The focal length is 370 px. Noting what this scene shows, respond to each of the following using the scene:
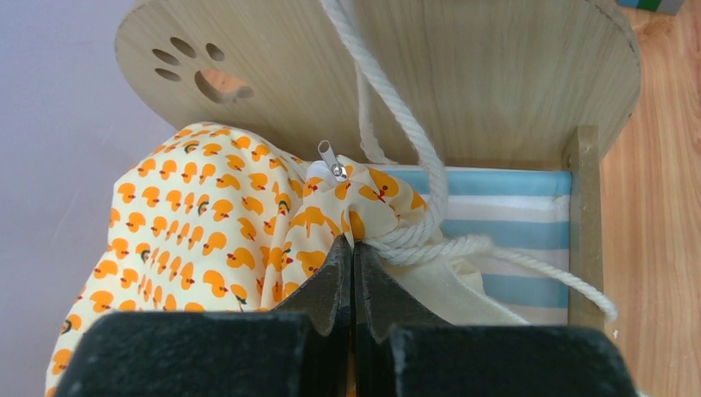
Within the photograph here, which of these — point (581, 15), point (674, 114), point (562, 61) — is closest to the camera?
point (581, 15)

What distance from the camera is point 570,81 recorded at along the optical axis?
21.4 centimetres

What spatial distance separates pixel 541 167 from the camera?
31.4cm

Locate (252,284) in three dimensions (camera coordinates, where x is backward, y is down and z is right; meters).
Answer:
(-0.214, 0.049, -0.056)

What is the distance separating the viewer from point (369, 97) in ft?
0.88

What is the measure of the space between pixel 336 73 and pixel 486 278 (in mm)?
177

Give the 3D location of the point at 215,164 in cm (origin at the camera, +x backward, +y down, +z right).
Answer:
(-26.2, -2.4, -9.5)

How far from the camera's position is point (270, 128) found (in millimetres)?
343

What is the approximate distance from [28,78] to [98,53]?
8.4 centimetres

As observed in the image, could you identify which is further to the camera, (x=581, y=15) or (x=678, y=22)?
(x=678, y=22)

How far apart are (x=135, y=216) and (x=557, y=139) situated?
0.33m

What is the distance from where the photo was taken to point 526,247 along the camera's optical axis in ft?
0.85

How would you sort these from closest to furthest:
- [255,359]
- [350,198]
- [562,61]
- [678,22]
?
[255,359], [350,198], [562,61], [678,22]

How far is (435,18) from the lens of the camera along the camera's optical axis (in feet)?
0.63

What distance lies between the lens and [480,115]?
0.26 meters

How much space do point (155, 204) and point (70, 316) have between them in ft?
0.33

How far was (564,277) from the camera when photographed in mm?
229

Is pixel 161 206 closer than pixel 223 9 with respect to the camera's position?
No

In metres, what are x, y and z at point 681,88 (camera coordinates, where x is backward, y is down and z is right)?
(-0.356, -0.108, 0.326)

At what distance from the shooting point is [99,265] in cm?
29.1

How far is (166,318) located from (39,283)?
0.52 meters

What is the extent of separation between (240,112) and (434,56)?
7.14 inches

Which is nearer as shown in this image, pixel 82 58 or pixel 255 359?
pixel 255 359
